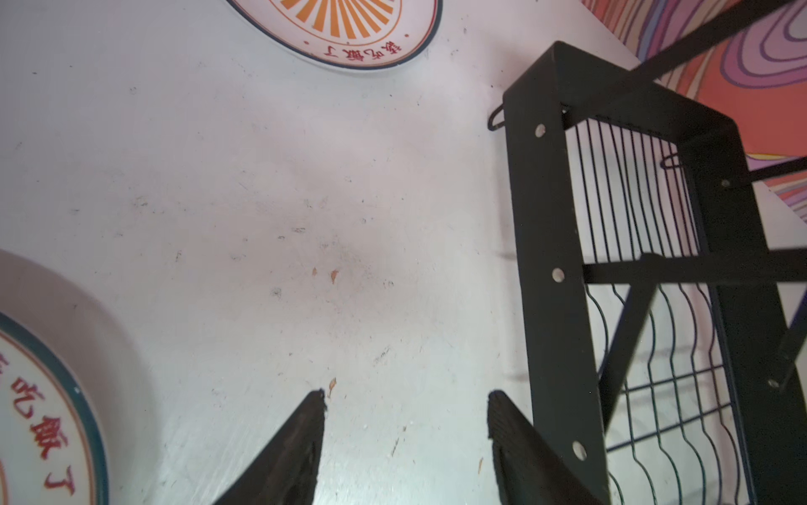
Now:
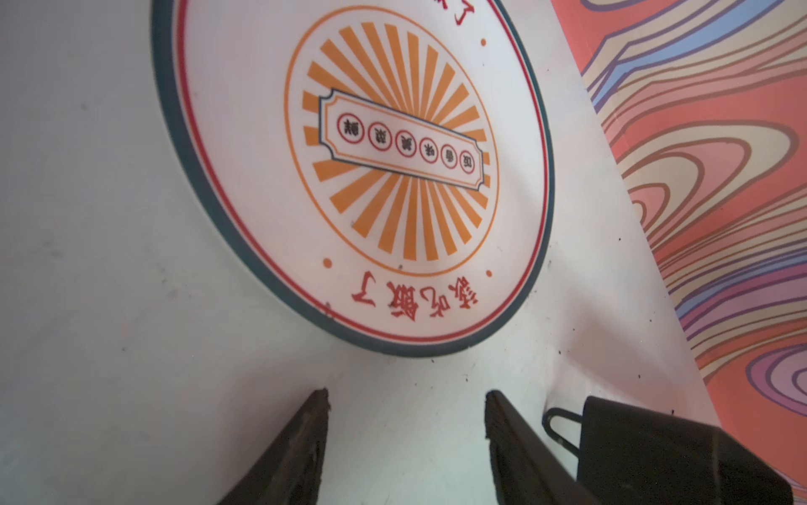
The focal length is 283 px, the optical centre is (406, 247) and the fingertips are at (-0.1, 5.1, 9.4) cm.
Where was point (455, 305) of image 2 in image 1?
[387, 54]
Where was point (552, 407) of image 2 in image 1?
[491, 113]
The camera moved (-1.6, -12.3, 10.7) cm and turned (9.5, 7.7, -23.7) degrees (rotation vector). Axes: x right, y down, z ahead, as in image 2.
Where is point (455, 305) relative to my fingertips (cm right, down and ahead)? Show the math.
In image 1: (387, 54)
Lens distortion: small, but non-square pixels can throw off triangulation
Estimated depth ≈ 12.4 cm
Right of the camera ≈ 2.2 cm
Down from the camera ≈ 2.4 cm
Offset = (right, down, depth) − fingertips = (2.2, 2.4, 12.4) − (-0.1, 5.1, 9.4) = (2.3, -2.7, 3.0) cm
Between the fingers? no
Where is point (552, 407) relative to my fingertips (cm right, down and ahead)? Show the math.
In image 1: (491, 113)
Lens distortion: small, but non-square pixels can throw off triangulation
Estimated depth ≈ 16.6 cm
Right of the camera ≈ 8.6 cm
Down from the camera ≈ 8.8 cm
Offset = (right, down, depth) − fingertips = (8.6, 8.8, 16.6) − (-0.1, 5.1, 9.4) = (8.7, 3.7, 7.2) cm
Between the fingers? no
